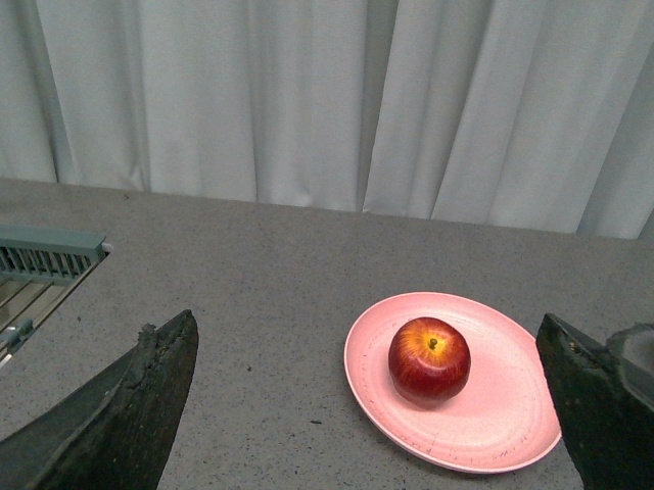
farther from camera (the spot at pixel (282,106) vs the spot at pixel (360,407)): The spot at pixel (282,106).
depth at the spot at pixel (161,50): 640 millimetres.
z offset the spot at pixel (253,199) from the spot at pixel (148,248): 146 millimetres.
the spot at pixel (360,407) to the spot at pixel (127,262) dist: 399 millimetres.
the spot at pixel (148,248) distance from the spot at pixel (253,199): 221 millimetres.
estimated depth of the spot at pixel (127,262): 593 millimetres.
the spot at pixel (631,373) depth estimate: 76 millimetres.
